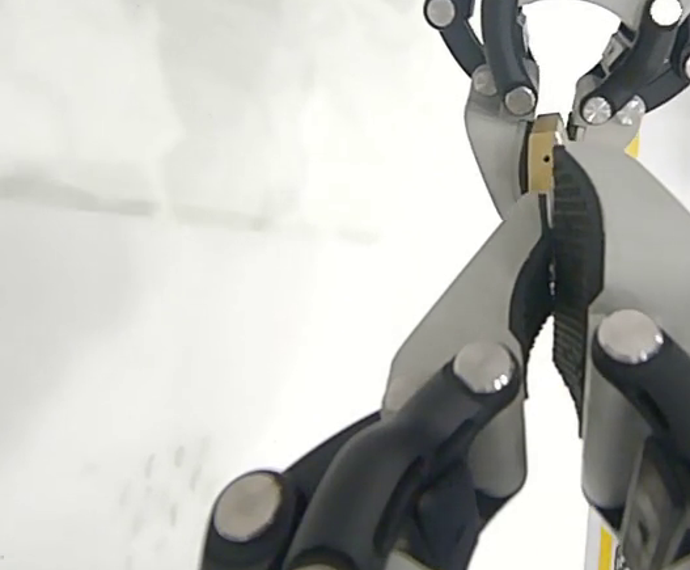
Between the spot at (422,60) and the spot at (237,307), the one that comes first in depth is the spot at (237,307).
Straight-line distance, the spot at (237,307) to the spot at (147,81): 0.10 m.
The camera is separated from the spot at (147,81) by 0.26 m.
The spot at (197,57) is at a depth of 0.27 m.
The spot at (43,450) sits 0.26 m from the camera.
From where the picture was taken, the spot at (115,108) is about 0.25 m away.
